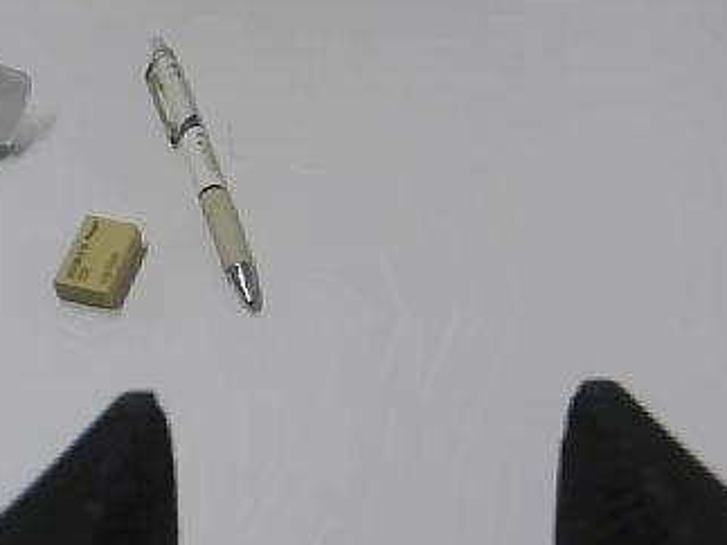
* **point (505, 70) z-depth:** 486 mm.
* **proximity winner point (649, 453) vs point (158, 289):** Point (649, 453).
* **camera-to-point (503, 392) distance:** 388 mm.
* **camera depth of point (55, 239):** 422 mm.
